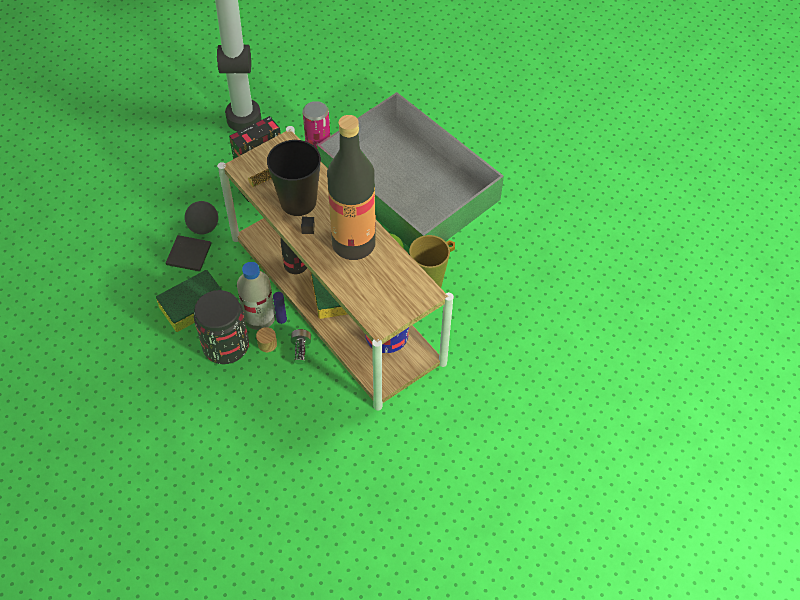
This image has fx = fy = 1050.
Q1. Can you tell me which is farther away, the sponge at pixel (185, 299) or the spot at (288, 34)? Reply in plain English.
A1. Of the two, the sponge at pixel (185, 299) and the spot at (288, 34), the farther is the spot at (288, 34).

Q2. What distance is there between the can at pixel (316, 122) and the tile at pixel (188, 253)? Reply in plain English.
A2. The tile at pixel (188, 253) lies at a distance from the can at pixel (316, 122) of about 0.37 metres.

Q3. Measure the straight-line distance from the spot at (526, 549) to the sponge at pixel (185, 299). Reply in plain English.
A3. The distance from the spot at (526, 549) to the sponge at pixel (185, 299) is 0.78 metres.

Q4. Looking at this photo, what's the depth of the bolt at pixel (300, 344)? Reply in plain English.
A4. The depth at the bolt at pixel (300, 344) is 1.94 metres.

